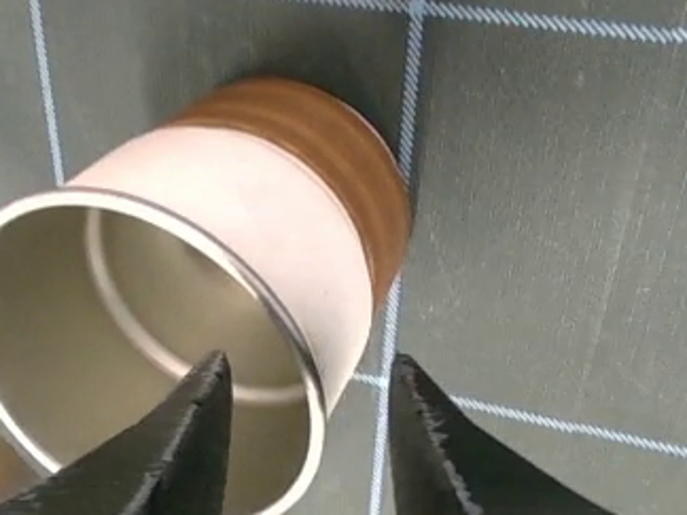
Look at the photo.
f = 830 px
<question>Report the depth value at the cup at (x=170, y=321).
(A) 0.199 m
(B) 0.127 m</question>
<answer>A</answer>
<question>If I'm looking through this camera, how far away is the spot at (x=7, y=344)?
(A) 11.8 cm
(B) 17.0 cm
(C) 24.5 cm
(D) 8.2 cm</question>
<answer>B</answer>
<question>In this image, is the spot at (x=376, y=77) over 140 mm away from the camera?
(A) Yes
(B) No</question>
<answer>A</answer>
